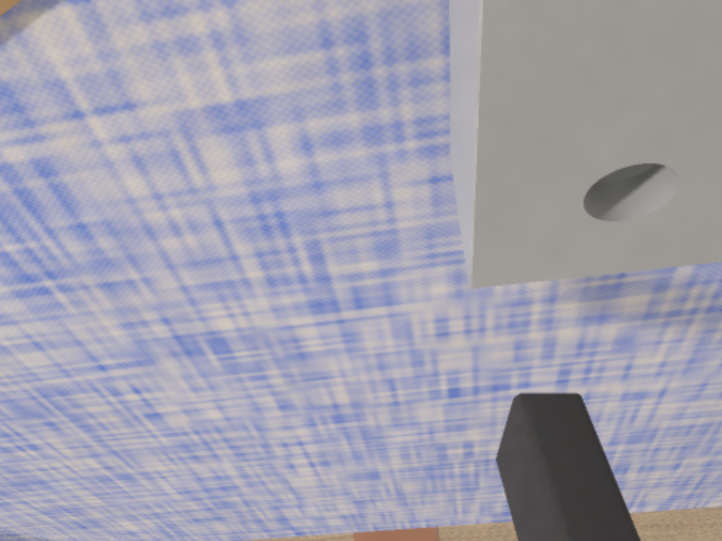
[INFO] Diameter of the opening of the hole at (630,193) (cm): 1.8
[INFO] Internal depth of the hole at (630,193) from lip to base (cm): 1.0
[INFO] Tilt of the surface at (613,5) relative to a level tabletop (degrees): 0
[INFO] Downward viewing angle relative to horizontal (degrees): 33
